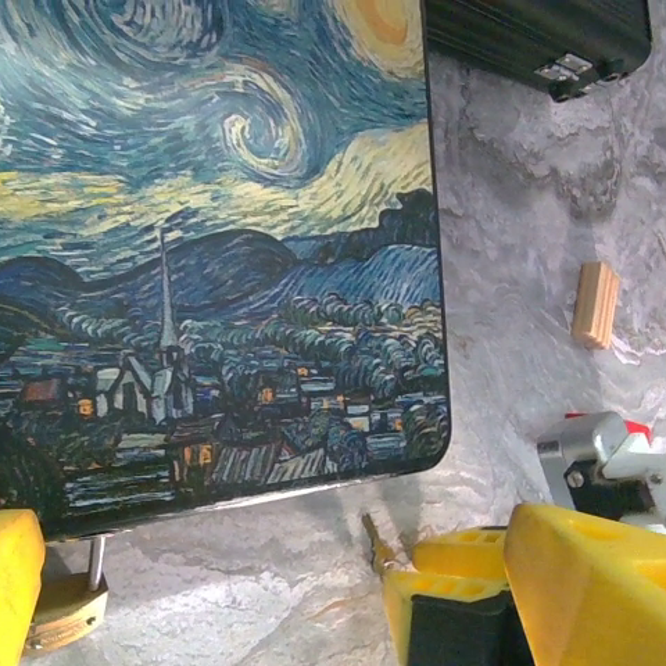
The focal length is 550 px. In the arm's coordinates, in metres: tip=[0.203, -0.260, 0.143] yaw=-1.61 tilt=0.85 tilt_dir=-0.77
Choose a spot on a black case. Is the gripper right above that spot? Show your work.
Black case: pixel (564, 47)
Going straight down, the gripper lands at: (158, 501)
Offset right in the picture ≈ 0.255 m
Offset up in the picture ≈ 0.226 m
Picture right, in the arm's axes = (cos(yaw), sin(yaw)) = (cos(-1.61), sin(-1.61)) = (-0.039, -0.999)
Picture up, in the arm's axes = (-sin(yaw), cos(yaw)) = (0.999, -0.039)
Move = offset right * picture right + offset up * picture up = 0.255 * (-0.039, -0.999) + 0.226 * (0.999, -0.039) = (0.216, -0.264) m
New position = tip + move = (0.203, -0.260) + (0.216, -0.264) = (0.419, -0.524) m
Distance to move = sqrt(0.216^2 + (-0.264)^2) = 0.341 m
Lined up (within 0.02 m)? 0.341 >= 0.02, so no
